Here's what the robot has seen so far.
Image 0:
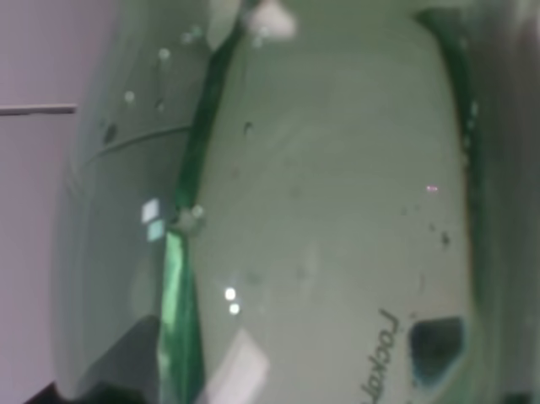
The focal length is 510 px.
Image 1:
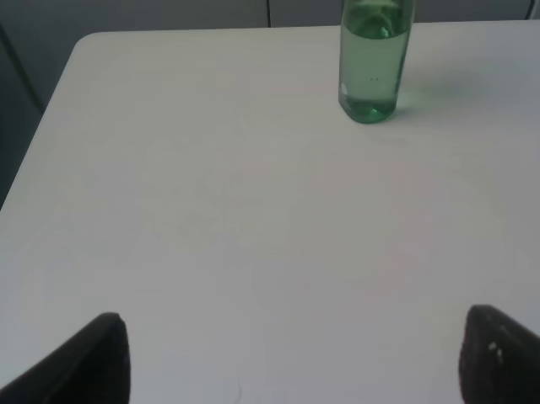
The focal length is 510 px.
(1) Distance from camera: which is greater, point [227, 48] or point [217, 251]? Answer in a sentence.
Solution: Of the two, point [227, 48] and point [217, 251], the farther is point [227, 48].
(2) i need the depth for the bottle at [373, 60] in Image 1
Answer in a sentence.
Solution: The z-distance from the camera to the bottle at [373, 60] in Image 1 is 476 millimetres.
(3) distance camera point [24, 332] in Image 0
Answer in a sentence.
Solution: The camera's distance to point [24, 332] in Image 0 comes out to 381 millimetres.
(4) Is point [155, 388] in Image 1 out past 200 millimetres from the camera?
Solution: yes
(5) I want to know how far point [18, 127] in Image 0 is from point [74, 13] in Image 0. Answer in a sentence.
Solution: The estimated distance from point [74, 13] in Image 0 to point [18, 127] in Image 0 is 97 millimetres.
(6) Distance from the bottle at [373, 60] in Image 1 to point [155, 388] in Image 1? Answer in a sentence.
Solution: Point [155, 388] in Image 1 and the bottle at [373, 60] in Image 1 sit about 336 millimetres from each other.
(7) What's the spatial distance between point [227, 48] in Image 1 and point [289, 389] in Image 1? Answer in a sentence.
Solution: A straight line from point [227, 48] in Image 1 to point [289, 389] in Image 1 would be 422 millimetres long.
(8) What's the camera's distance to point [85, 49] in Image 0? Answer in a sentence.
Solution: The camera's distance to point [85, 49] in Image 0 comes out to 401 millimetres.
